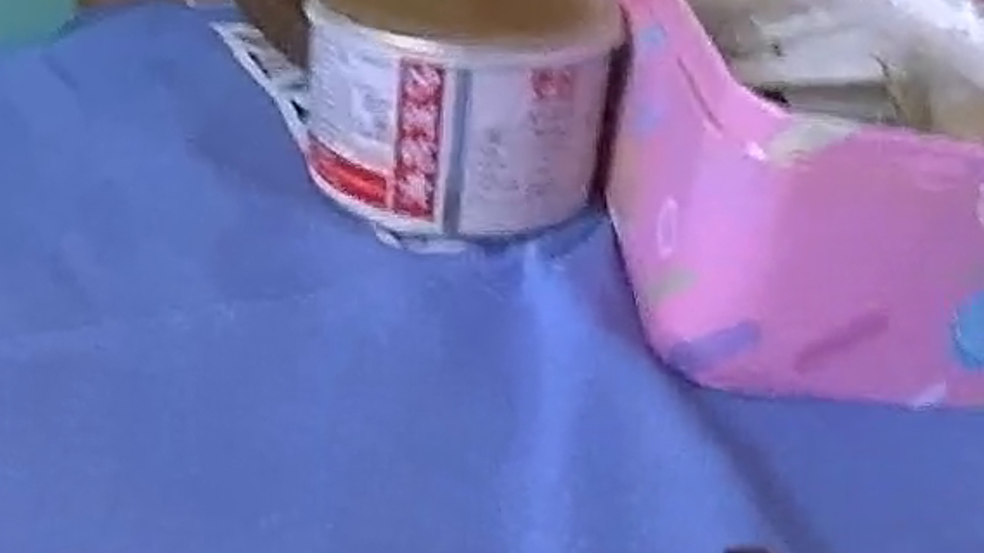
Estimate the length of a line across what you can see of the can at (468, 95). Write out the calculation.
True span ≈ 8.5 cm
Endpoints: (298, 95), (615, 95)
Span in pixels = 615 − 298 = 317 px
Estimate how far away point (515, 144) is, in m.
0.32
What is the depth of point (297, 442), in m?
0.26
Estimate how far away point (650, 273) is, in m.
0.29
